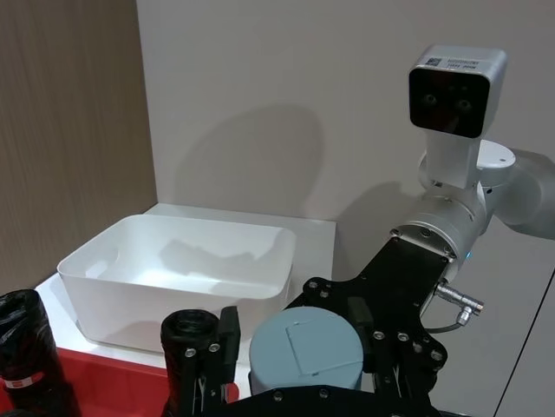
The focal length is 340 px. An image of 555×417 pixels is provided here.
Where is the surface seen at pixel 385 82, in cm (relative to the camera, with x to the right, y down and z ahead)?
(22.4, -25.5, 71.8)

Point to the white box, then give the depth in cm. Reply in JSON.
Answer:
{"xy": [173, 303], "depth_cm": 40.3}

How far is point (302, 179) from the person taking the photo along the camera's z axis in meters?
0.830

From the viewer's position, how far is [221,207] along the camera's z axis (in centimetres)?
90.2

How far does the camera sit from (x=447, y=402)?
0.994 m

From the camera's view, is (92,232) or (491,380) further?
(491,380)

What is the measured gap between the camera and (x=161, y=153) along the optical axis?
883 mm

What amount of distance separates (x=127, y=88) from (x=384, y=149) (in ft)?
1.955

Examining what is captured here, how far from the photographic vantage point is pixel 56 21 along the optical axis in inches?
22.30

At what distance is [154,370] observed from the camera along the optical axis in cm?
34.7

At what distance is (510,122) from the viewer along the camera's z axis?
0.700 metres

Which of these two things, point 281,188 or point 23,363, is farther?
point 281,188

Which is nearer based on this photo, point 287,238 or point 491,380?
point 287,238

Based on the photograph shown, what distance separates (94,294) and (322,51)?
0.615 metres

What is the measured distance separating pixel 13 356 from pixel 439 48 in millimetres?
388

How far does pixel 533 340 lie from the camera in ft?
2.876

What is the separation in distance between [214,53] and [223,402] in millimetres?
761

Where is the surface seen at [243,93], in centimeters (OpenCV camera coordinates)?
(-8.2, -25.3, 78.2)
